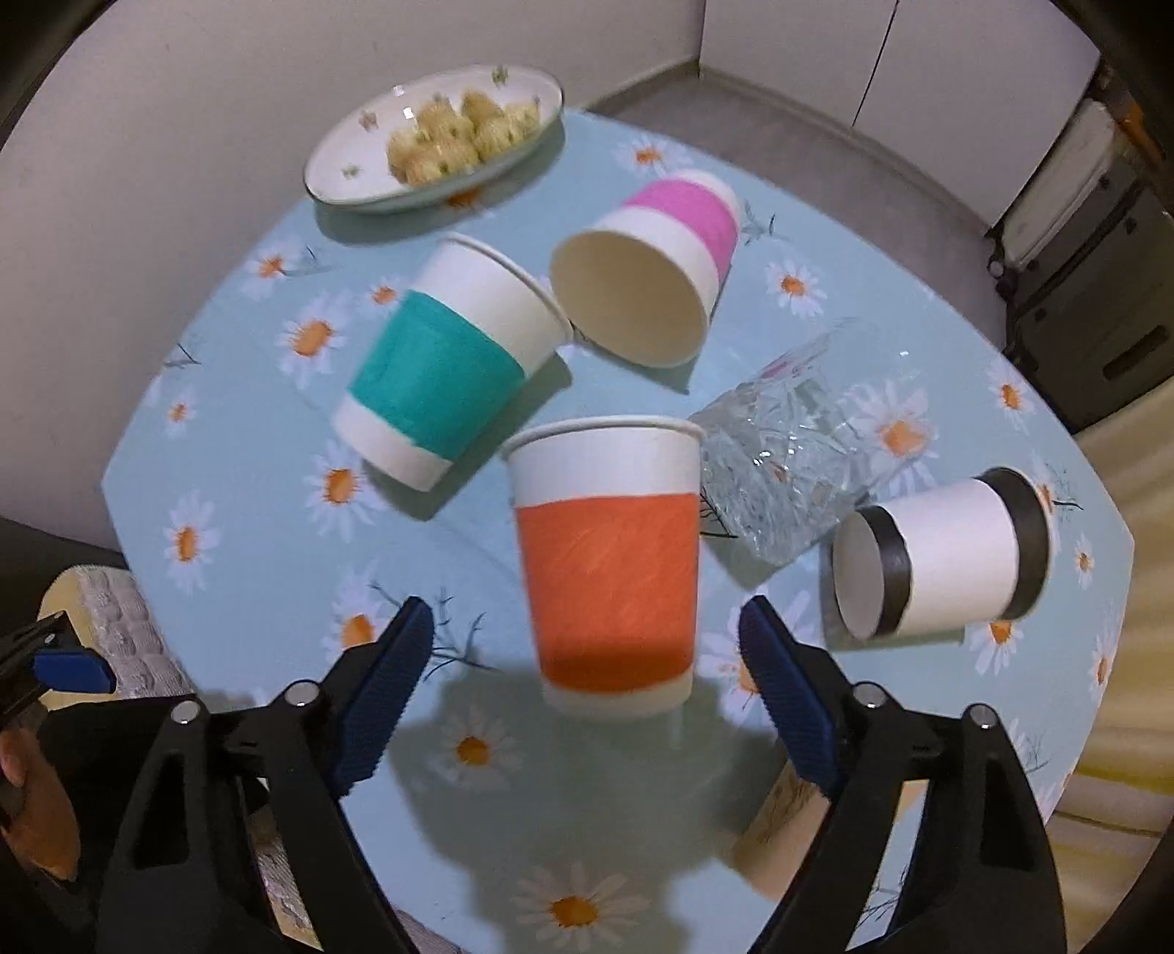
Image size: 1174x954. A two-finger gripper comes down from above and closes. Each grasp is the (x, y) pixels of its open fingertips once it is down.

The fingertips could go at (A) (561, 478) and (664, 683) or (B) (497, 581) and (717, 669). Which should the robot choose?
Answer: B

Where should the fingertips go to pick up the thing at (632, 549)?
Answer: [[495, 585], [727, 571]]

